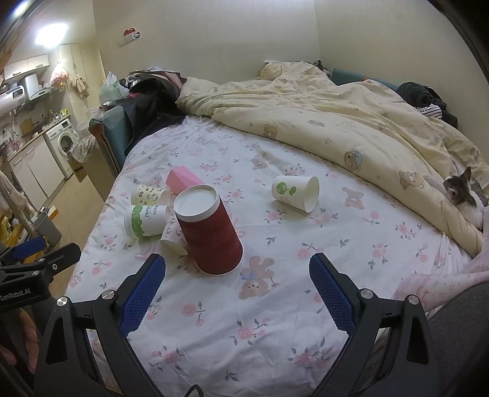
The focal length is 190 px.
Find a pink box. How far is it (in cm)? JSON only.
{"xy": [183, 180], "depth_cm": 39.7}
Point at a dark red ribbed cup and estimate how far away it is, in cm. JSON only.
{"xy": [209, 233], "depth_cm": 22.9}
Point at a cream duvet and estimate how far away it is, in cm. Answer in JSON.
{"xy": [351, 122], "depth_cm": 51.0}
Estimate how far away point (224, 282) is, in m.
0.268
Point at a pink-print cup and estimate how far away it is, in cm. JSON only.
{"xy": [173, 236], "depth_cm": 28.3}
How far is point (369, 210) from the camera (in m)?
0.314
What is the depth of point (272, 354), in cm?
16.8
